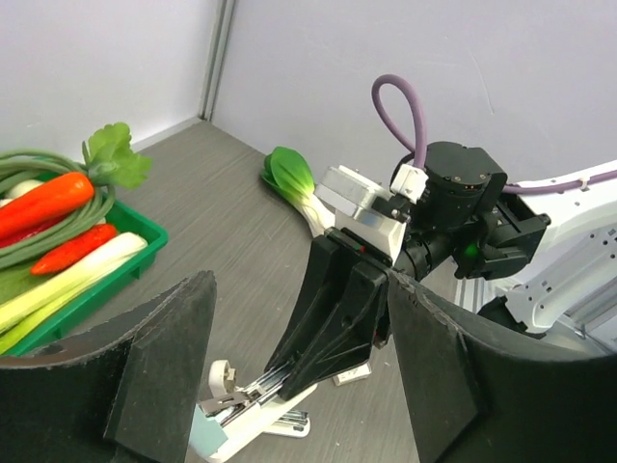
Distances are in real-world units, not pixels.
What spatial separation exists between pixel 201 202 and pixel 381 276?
53.2 centimetres

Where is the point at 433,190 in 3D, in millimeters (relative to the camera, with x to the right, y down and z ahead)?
(94, -33, 286)

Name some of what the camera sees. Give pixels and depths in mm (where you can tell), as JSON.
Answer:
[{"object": "staples", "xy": [351, 373]}, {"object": "stapler", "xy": [246, 420], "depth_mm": 261}]

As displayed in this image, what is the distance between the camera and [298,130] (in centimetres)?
89.8

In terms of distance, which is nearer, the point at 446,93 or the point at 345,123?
the point at 446,93

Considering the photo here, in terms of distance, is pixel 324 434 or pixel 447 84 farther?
pixel 447 84

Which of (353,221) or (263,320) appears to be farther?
(263,320)

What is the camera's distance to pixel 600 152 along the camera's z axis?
0.682 metres

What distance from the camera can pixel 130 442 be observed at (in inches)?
3.07

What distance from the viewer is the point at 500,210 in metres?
0.354

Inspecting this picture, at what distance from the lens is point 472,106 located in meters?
0.726

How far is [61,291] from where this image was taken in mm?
429

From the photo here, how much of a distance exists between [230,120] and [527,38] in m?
0.656

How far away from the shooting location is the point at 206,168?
79.8 cm

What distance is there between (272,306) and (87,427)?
1.795ft

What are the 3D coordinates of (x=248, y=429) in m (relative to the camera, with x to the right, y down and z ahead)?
(-0.043, 0.137, 0.262)

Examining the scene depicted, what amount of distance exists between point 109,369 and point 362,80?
0.804m

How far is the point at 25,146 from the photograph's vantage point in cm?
56.4
